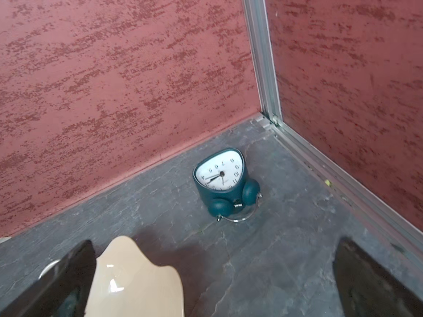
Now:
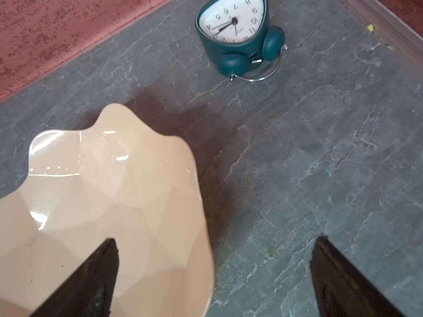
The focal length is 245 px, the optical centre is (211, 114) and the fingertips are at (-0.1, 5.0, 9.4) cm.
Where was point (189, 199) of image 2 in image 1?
out of view
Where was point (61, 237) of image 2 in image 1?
out of view
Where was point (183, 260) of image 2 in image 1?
out of view
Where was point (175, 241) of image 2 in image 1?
out of view
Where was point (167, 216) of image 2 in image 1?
out of view
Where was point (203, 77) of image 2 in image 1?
[197, 217]
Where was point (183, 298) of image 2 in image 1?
out of view
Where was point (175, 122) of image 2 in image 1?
[170, 258]
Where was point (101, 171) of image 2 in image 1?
[95, 307]
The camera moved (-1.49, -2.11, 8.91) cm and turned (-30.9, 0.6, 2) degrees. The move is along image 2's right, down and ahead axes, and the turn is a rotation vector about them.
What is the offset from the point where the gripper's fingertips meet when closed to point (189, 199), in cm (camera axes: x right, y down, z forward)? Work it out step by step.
Same point in image 1: out of view, so can't triangulate
Depth by eye: about 22.0 cm
Right of the camera: about -1.9 cm
Down from the camera: about 7.2 cm
From the fingertips = (right, down, depth) - fingertips = (-1.9, 7.2, 22.0) - (-0.1, 5.0, 9.4) = (-1.8, 2.2, 12.6) cm
Would closing now pinch that exact spot? no
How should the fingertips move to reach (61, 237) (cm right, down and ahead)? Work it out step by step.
Same point in image 1: out of view, so can't triangulate
Depth by eye: about 27.7 cm
Right of the camera: about -16.9 cm
Down from the camera: about 13.0 cm
From the fingertips = (right, down, depth) - fingertips = (-16.9, 13.0, 27.7) - (-0.1, 5.0, 9.4) = (-16.8, 8.0, 18.3) cm
Would closing now pinch that exact spot? no
